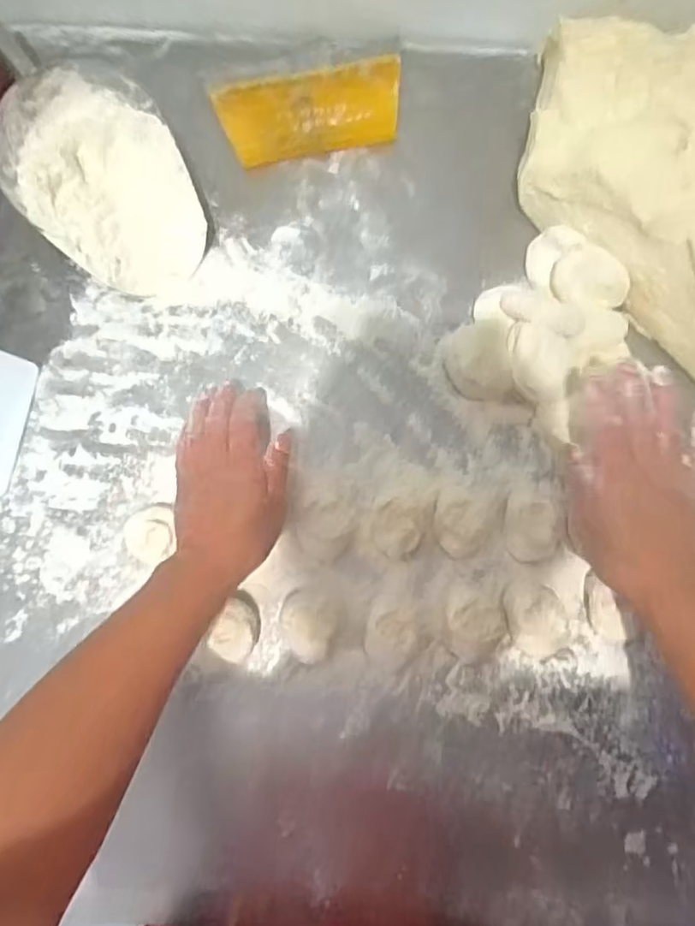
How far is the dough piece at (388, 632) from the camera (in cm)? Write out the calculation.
Edges: (391, 600), (391, 667)
Actual span ≈ 5.1 cm
Span in the image = 667 - 600 = 67 px
Focal length ≈ 600 px
Distance from the camera = focal length · actual span / span in the image = 600 · 5.1 / 67 = 45.7 cm
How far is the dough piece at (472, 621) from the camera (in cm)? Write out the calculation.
Edges: (471, 581), (471, 661)
Actual span ≈ 6.2 cm
Span in the image = 661 - 581 = 80 px
Distance from the camera = focal length · actual span / span in the image = 600 · 6.2 / 80 = 46.5 cm
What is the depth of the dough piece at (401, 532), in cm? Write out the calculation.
Edges: (398, 496), (398, 560)
Actual span ≈ 5.1 cm
Span in the image = 560 - 496 = 64 px
Distance from the camera = focal length · actual span / span in the image = 600 · 5.1 / 64 = 47.8 cm
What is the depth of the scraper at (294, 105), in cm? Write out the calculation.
Edges: (221, 128), (400, 94)
Actual span ≈ 17.6 cm
Span in the image = √((400 - 221)² + (128 - 94)²) = 182 px
Distance from the camera = focal length · actual span / span in the image = 600 · 17.6 / 182 = 58.0 cm
